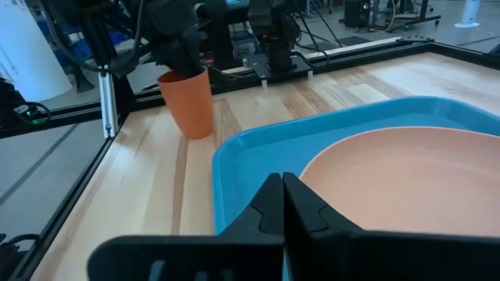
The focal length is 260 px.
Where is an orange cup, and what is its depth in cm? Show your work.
Pixel: (186, 93)
Edges: (169, 107), (212, 100)
Apparent size = √((212 - 169)² + (107 - 100)²) = 44 px
True size ≈ 6.8 cm
Distance from the camera = focal length × true size / apparent size = 260 × 6.8 / 44 = 40.2 cm
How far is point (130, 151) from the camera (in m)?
0.423
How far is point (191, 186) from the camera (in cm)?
31.9
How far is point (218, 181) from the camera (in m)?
0.279
